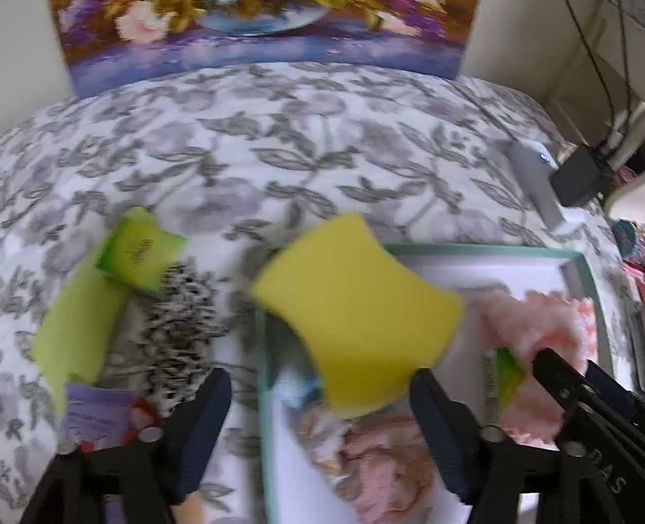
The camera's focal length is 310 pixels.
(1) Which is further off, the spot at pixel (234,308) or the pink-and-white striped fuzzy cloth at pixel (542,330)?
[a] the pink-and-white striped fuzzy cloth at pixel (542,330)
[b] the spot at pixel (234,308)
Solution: [b] the spot at pixel (234,308)
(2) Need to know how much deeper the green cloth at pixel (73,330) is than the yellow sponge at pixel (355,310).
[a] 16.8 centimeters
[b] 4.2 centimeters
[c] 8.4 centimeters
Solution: [b] 4.2 centimeters
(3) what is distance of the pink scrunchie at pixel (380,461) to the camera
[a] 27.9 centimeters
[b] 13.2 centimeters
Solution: [b] 13.2 centimeters
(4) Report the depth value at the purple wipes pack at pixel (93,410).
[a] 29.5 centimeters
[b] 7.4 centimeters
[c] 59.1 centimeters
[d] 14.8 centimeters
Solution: [d] 14.8 centimeters
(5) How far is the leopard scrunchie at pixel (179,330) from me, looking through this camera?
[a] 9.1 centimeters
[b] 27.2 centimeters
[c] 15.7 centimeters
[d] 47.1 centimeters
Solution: [c] 15.7 centimeters
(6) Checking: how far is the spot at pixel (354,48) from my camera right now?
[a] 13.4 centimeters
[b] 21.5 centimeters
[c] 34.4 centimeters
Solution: [c] 34.4 centimeters
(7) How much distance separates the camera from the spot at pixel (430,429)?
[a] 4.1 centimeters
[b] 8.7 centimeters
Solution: [b] 8.7 centimeters
